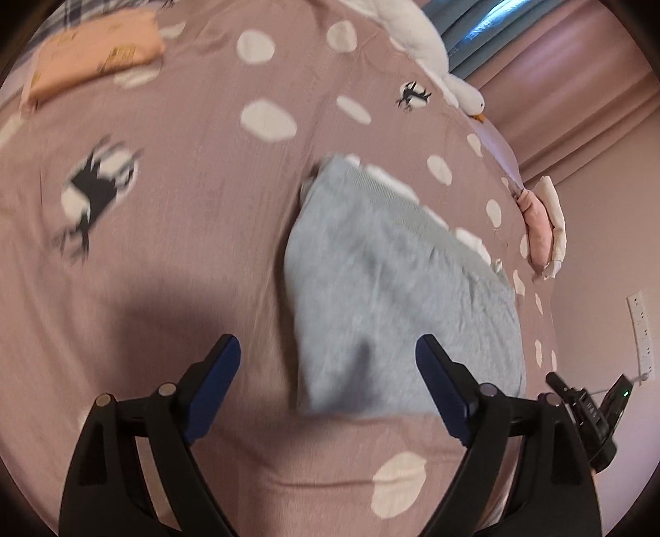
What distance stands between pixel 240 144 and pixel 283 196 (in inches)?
2.72

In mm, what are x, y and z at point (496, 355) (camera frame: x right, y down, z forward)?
(205, 97, 252)

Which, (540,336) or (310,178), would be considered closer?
(310,178)

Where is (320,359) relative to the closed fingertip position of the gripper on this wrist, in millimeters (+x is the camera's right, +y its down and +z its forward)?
(-4, 17, 21)

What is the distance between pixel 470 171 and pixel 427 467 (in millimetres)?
554

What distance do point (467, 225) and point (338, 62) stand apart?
0.38m

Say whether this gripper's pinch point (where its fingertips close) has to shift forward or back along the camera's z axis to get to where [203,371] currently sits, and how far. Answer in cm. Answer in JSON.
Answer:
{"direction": "back", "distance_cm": 5.2}

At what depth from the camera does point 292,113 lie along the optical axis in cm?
26.9

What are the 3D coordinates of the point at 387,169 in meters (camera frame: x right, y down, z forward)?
(0.083, -0.144, 0.327)

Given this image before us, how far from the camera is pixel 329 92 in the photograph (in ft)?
1.10

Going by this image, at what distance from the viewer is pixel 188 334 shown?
132mm

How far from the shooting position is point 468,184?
1.527 feet

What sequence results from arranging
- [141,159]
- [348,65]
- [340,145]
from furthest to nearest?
[348,65], [340,145], [141,159]

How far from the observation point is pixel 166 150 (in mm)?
162

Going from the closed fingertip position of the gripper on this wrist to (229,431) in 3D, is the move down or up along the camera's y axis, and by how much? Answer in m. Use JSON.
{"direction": "down", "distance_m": 0.055}

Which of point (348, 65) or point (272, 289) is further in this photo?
point (348, 65)

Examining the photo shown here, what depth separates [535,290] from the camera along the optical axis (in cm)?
55.5

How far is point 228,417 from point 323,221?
15.0 cm

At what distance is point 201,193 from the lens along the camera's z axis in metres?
0.17

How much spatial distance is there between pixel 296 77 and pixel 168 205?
0.994ft

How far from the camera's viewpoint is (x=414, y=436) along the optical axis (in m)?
0.18

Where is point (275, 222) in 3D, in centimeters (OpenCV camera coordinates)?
(-4.1, -4.1, 19.5)

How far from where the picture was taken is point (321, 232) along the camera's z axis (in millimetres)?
186

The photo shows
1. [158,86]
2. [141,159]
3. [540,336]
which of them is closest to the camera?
[141,159]

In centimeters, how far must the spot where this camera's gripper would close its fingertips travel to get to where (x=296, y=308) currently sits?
4.0

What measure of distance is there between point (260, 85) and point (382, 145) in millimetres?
201

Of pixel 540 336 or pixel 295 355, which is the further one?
pixel 540 336
